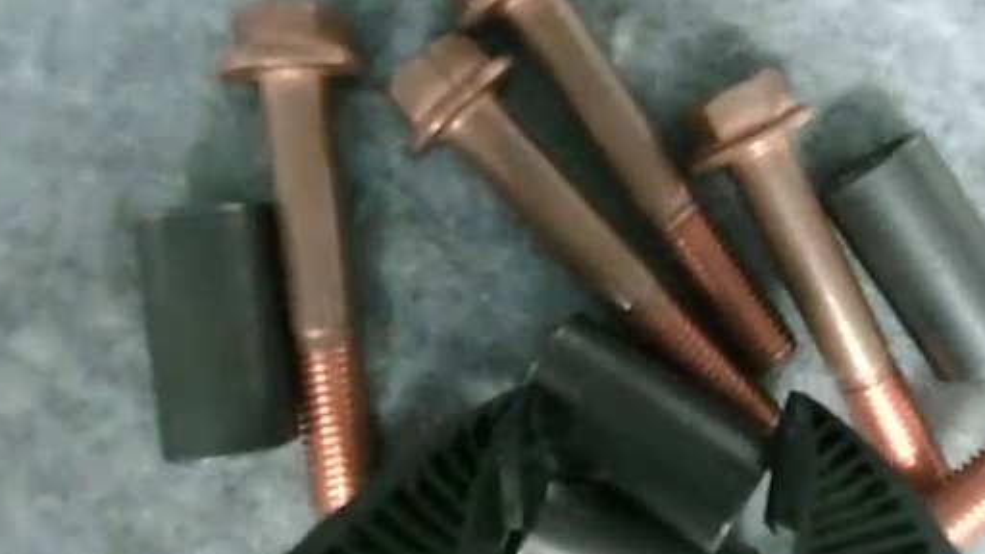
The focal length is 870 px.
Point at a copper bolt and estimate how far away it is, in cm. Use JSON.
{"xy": [291, 47], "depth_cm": 11.1}
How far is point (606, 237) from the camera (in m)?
0.116
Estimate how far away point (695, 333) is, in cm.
11.9
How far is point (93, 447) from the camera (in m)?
0.119
